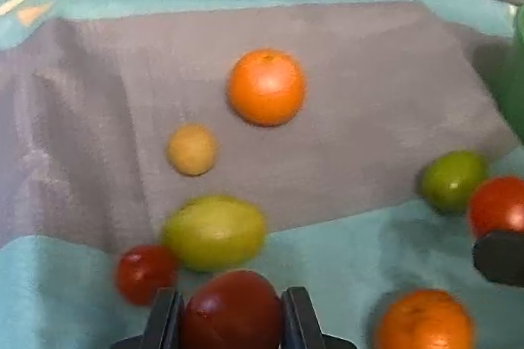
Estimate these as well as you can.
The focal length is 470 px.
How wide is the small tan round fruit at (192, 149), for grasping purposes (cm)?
2.7 centimeters
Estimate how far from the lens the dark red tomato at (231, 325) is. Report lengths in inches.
4.1 inches
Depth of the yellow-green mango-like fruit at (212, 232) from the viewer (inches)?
7.7 inches
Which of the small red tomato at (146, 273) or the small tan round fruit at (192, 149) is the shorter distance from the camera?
the small red tomato
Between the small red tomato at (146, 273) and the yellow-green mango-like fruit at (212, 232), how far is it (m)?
0.033 meters
